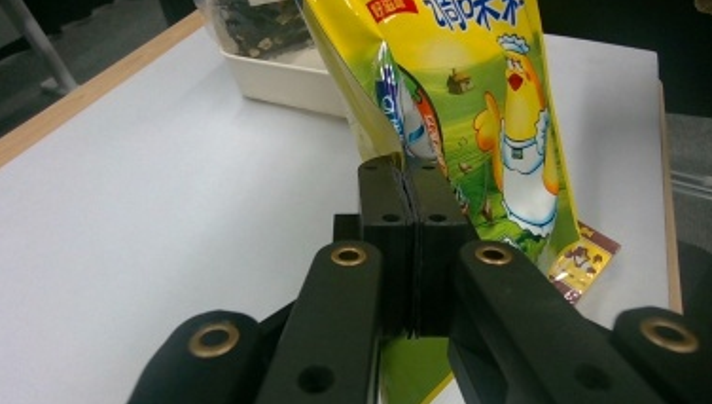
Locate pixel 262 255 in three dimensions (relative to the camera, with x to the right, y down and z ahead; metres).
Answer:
(-0.063, 0.036, 0.277)

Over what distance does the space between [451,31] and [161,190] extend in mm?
268

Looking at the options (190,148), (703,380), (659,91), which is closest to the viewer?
(703,380)

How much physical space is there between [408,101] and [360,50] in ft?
0.07

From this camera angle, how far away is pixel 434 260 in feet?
0.28

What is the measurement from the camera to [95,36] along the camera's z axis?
6.630 ft

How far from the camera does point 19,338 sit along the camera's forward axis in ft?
0.81

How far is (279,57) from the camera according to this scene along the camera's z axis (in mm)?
384

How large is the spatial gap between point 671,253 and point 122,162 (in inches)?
16.54

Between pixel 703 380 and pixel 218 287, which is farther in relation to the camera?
pixel 218 287

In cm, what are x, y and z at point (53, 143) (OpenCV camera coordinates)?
(-27.1, -5.3, 37.4)

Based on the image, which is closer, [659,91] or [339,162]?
[339,162]

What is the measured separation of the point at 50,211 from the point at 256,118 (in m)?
0.18

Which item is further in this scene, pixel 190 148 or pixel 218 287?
pixel 190 148

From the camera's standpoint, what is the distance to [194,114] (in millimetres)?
391

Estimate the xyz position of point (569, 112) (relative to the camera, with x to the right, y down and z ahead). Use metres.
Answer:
(0.193, -0.081, 0.365)

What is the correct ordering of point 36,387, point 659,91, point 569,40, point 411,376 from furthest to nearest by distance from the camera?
point 569,40 > point 659,91 > point 36,387 > point 411,376

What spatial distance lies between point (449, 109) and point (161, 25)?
233.9 cm

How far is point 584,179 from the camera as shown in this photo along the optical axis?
1.017 ft

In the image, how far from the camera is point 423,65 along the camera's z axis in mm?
129

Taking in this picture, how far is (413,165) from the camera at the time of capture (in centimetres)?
11.3

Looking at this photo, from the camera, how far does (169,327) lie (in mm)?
245

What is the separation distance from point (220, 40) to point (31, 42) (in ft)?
5.24
